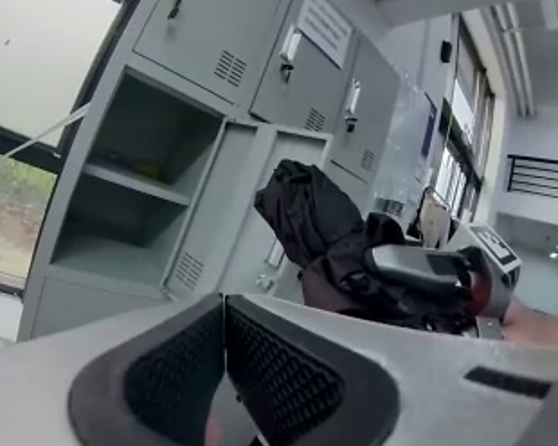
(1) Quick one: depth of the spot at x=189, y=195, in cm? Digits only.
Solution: 63.3
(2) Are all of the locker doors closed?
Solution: No
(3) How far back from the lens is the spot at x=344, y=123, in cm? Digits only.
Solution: 79.2
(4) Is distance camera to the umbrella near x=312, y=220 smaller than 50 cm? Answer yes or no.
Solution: yes
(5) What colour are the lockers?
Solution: Grey
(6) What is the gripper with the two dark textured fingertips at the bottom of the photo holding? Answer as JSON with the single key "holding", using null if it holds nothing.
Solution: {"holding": null}
